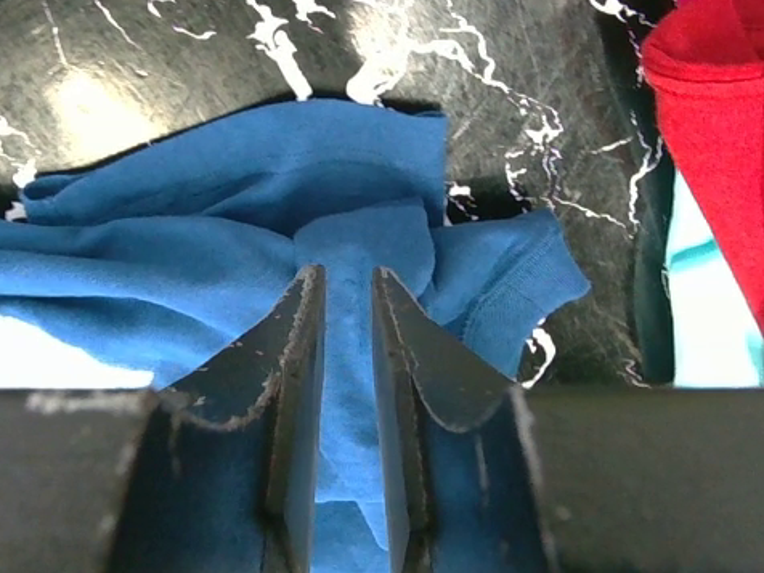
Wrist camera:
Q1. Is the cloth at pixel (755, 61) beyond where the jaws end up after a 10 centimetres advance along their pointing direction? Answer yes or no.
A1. no

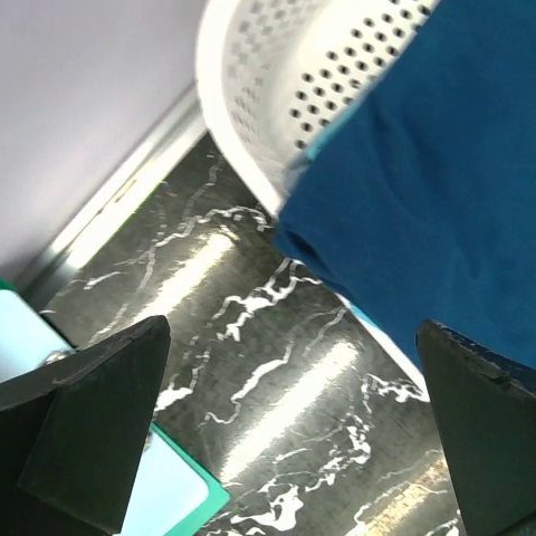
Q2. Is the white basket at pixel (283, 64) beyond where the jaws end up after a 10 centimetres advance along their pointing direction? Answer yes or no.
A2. yes

